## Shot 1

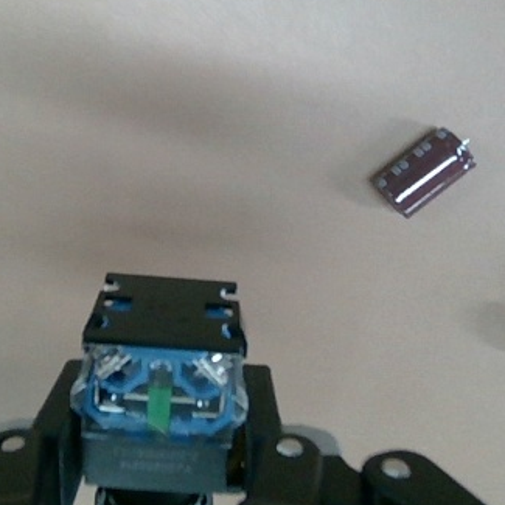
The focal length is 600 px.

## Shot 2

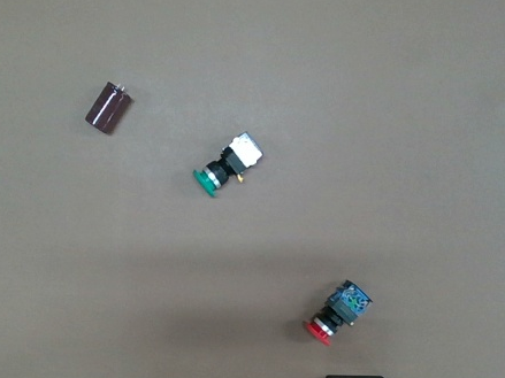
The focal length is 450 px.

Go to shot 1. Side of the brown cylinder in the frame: right.
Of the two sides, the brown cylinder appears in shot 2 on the left.
